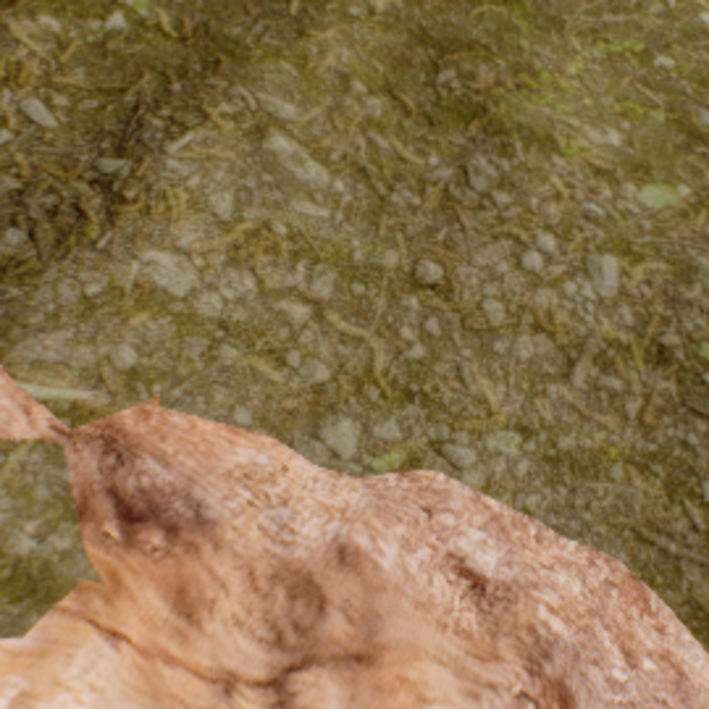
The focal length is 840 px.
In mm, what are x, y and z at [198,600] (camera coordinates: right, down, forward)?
(-2864, 4613, 17388)

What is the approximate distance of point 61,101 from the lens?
76.7 ft

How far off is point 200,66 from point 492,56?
9150 mm

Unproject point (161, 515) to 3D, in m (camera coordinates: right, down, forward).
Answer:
(-3.69, 3.09, 17.85)

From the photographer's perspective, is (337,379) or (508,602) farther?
(337,379)

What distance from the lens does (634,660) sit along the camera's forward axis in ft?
56.7

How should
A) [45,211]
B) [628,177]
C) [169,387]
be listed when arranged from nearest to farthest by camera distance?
[169,387] → [45,211] → [628,177]

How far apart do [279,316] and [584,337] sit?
26.3 feet

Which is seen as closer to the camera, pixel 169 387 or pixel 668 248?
pixel 169 387

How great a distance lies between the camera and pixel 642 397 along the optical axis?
70.1 ft

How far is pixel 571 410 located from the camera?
828 inches

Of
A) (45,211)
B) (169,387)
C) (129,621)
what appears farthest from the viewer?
(45,211)

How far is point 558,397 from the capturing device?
2114cm

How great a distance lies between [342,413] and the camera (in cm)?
2000

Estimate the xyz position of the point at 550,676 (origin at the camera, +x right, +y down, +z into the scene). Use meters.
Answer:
(3.85, 6.10, 16.56)

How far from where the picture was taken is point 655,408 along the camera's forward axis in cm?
2125

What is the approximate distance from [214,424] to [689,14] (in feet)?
81.0

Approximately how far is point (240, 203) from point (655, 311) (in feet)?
38.1

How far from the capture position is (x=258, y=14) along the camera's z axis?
25.6m

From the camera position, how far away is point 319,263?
2170 cm

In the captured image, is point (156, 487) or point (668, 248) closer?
point (156, 487)

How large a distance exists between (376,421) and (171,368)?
4.75m

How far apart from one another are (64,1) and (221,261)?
417 inches
